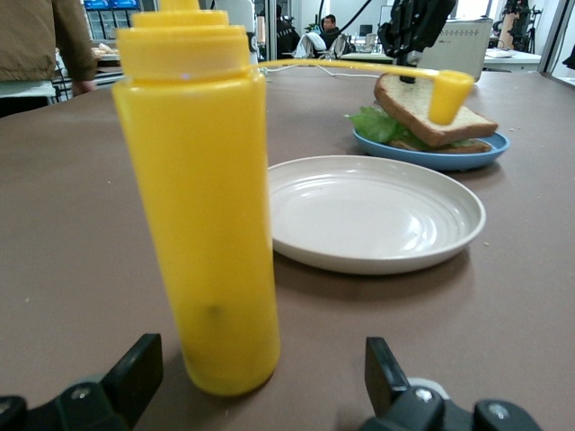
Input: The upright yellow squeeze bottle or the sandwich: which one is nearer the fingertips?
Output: The upright yellow squeeze bottle
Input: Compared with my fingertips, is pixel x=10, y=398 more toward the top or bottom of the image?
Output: Bottom
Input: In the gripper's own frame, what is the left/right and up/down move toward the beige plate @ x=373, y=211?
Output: Right: 8.7cm, up: 4.7cm
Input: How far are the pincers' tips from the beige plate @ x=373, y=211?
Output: 18.2cm
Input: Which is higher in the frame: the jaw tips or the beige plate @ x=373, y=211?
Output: The beige plate @ x=373, y=211
